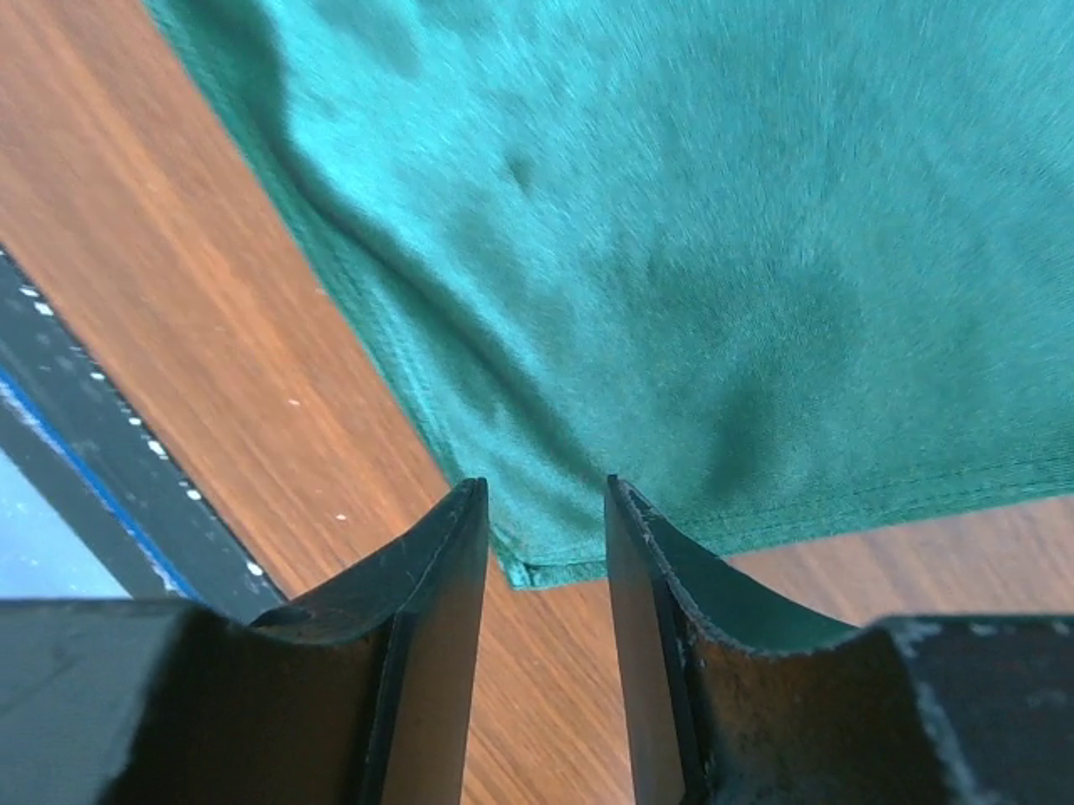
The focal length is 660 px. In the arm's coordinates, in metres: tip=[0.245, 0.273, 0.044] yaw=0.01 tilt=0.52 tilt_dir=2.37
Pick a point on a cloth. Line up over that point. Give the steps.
Cloth: pixel (729, 255)
Going straight down, the gripper lands at: (595, 418)
Offset right in the image ≈ 0.029 m
Offset up in the image ≈ 0.049 m
Image right, in the arm's axes = (cos(yaw), sin(yaw)) = (cos(0.01), sin(0.01)) = (1.000, 0.010)
Image up, in the arm's axes = (-sin(yaw), cos(yaw)) = (-0.010, 1.000)
Move = offset right × image right + offset up × image up = 0.029 × (1.000, 0.010) + 0.049 × (-0.010, 1.000) = (0.029, 0.049) m
Target = tip + move = (0.245, 0.273) + (0.029, 0.049) = (0.274, 0.322) m
Distance to move = √(0.029² + 0.049²) = 0.057 m
Lined up before moving (within 0.02 m)? 0.057 ≥ 0.02, so no
